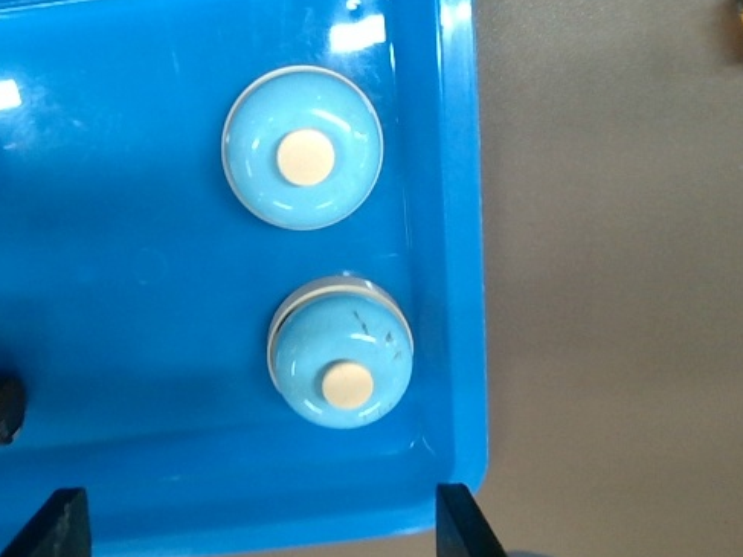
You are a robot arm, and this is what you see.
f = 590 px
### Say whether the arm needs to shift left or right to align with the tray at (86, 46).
left

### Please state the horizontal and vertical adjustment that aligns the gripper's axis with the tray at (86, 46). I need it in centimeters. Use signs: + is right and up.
[-7.2, 14.3]

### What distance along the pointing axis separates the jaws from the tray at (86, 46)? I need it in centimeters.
8.3

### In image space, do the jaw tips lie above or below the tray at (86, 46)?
below

